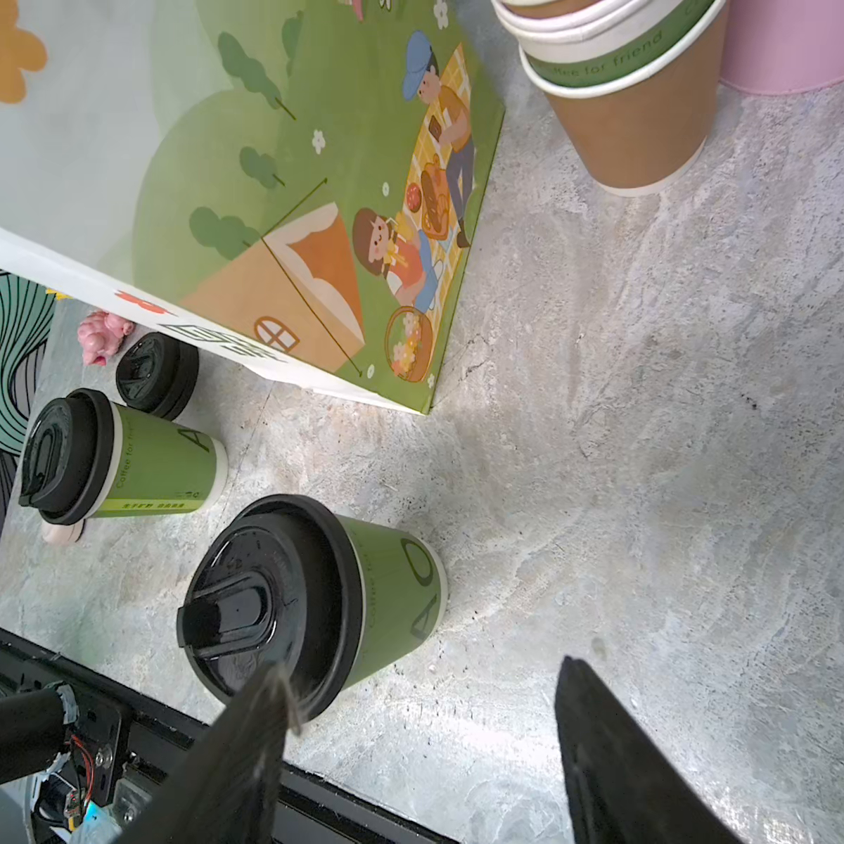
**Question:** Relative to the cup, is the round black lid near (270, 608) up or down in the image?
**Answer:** down

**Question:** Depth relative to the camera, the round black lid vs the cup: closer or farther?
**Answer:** closer

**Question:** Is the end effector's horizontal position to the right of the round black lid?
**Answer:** yes

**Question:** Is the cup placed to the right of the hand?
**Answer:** no

